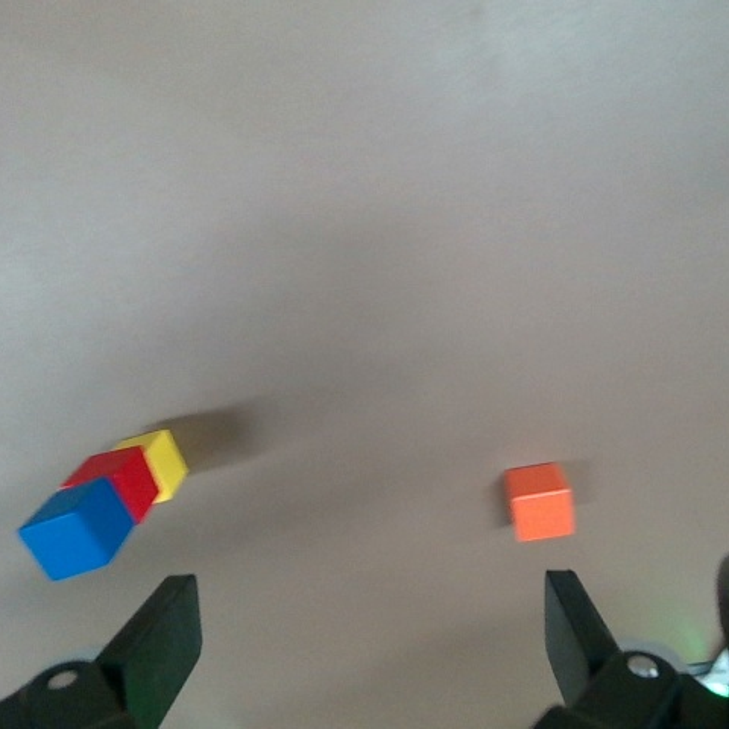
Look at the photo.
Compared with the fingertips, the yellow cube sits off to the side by 21 cm left.
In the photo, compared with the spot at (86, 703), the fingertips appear higher.
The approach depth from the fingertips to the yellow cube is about 37 cm.
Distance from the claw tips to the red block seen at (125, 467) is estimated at 38 cm.
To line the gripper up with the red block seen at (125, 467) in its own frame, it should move 22 cm left and 6 cm down.
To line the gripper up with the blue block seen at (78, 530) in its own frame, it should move 22 cm left and 8 cm down.
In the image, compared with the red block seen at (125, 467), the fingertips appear lower.
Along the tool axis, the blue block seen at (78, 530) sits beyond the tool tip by 24 cm.
